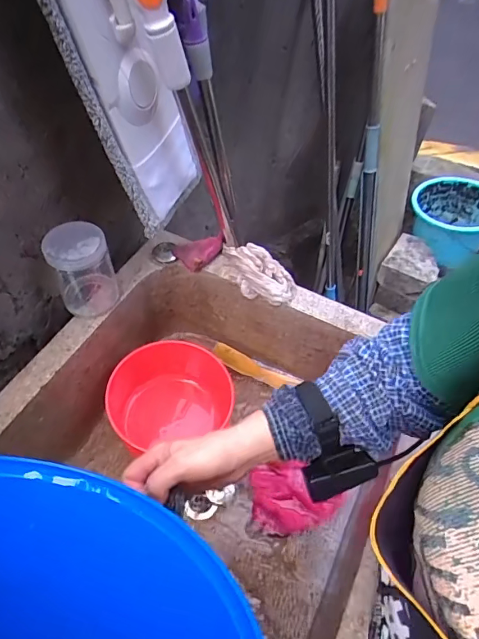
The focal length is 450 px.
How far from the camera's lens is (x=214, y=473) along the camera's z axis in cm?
39.9

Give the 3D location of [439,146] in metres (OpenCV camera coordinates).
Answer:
(0.984, -0.847, 2.194)

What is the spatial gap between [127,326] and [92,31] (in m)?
0.44

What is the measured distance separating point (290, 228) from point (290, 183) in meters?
0.18

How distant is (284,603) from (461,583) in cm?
48.7

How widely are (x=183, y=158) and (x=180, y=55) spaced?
169 millimetres

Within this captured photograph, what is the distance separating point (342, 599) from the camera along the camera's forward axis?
2.007 ft

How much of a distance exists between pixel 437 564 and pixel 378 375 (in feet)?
0.62

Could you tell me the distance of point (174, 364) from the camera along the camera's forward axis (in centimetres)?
84.4

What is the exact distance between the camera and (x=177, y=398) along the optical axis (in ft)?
3.00

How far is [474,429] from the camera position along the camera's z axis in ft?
0.82

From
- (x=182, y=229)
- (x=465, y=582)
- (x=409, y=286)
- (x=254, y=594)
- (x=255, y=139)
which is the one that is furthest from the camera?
(x=409, y=286)

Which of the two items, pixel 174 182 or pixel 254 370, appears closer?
pixel 174 182

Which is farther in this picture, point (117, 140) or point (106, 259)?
point (106, 259)

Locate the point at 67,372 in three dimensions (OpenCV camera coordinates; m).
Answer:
(-0.251, 0.077, 0.654)

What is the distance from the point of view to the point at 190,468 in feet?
1.28

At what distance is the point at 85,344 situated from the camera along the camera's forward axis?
669 mm

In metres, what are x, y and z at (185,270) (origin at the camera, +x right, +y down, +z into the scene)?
(-0.093, -0.085, 0.775)

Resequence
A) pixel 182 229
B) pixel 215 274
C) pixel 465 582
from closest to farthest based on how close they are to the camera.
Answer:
pixel 465 582 < pixel 215 274 < pixel 182 229

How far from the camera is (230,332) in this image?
0.86m

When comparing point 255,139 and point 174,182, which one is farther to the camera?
point 255,139

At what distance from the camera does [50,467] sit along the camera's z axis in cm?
30.9

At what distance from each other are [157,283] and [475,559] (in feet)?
2.09
